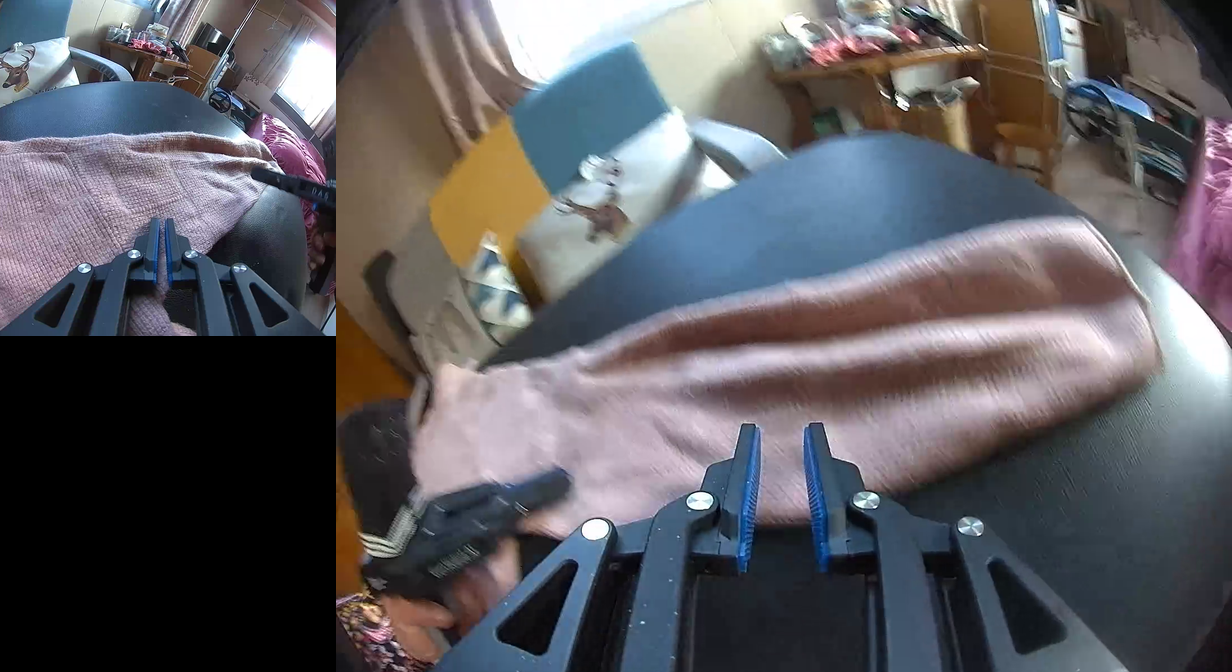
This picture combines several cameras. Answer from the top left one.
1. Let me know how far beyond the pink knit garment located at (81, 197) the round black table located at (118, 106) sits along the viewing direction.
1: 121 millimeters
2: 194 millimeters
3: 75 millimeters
1
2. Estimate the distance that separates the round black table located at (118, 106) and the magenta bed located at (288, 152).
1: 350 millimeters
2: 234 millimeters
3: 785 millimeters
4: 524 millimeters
3
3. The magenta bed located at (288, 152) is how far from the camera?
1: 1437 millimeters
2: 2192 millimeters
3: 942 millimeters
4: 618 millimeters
4
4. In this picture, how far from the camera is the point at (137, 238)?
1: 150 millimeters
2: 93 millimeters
2
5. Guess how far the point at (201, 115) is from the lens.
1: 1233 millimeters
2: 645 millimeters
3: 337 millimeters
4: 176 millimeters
3
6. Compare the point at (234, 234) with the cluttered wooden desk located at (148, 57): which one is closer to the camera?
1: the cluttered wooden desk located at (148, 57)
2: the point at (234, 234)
2
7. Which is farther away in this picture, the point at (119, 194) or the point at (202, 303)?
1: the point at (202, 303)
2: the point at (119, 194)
2
